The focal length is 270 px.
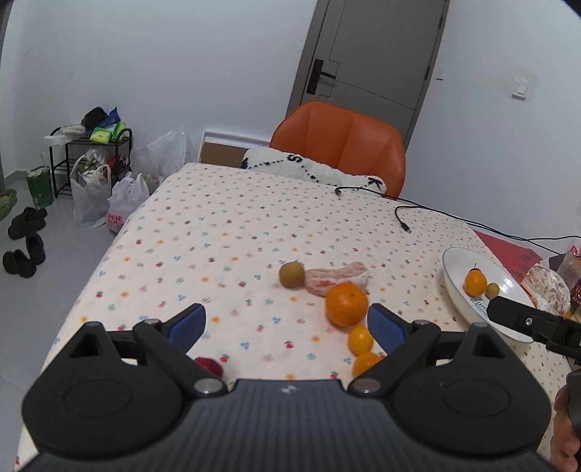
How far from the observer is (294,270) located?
10.40 inches

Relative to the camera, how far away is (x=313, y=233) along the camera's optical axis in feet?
1.238

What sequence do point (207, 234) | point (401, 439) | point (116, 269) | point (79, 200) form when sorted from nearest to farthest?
1. point (401, 439)
2. point (116, 269)
3. point (207, 234)
4. point (79, 200)

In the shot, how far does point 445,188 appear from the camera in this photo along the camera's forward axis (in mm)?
1301

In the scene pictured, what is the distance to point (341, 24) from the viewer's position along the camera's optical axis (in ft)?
3.995

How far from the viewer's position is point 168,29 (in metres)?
1.134

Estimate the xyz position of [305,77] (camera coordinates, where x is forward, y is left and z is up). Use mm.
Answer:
(1414, -104, 997)

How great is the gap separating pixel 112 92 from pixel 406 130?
2.025 meters

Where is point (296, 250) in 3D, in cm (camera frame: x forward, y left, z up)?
(33.2, -0.9, -1.0)

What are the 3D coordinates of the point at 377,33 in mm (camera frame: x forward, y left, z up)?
(1249, -559, 1316)

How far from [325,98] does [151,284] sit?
1615 mm

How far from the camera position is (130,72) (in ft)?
4.076

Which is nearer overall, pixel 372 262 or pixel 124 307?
pixel 124 307

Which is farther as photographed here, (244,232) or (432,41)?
(432,41)

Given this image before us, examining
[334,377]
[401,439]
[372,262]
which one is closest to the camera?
[401,439]

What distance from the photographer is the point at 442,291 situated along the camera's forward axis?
33.3cm

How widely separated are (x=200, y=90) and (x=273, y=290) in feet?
5.208

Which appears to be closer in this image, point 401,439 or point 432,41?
point 401,439

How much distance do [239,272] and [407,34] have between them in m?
1.891

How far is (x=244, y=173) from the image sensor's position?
19.85 inches

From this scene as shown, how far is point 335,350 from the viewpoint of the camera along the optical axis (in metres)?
0.219

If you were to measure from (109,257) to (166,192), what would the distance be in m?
0.165

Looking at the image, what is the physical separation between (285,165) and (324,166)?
131 mm
